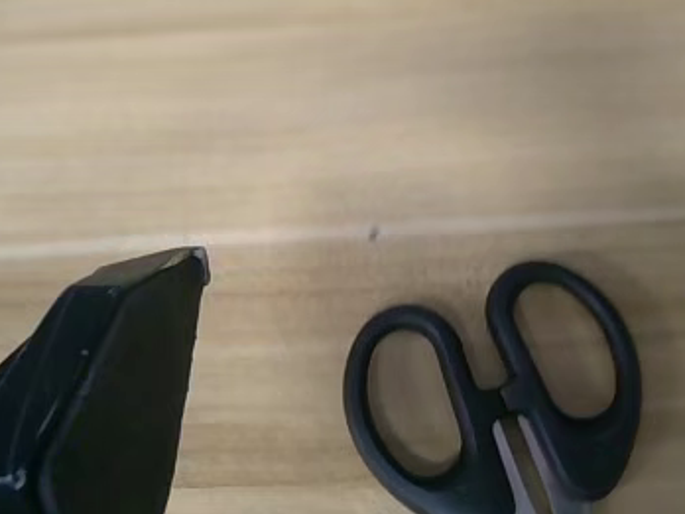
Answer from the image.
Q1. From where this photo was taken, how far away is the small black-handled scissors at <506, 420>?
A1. It's about 171 mm away.

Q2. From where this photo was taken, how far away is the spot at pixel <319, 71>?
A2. It's about 210 mm away.

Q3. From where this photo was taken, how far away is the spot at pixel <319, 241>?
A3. It's about 193 mm away.

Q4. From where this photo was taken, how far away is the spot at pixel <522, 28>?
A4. It's about 207 mm away.

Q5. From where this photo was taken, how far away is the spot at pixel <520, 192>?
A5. It's about 191 mm away.

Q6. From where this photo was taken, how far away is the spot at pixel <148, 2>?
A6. It's about 225 mm away.

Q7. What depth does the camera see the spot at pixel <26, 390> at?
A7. I'd estimate 71 mm.

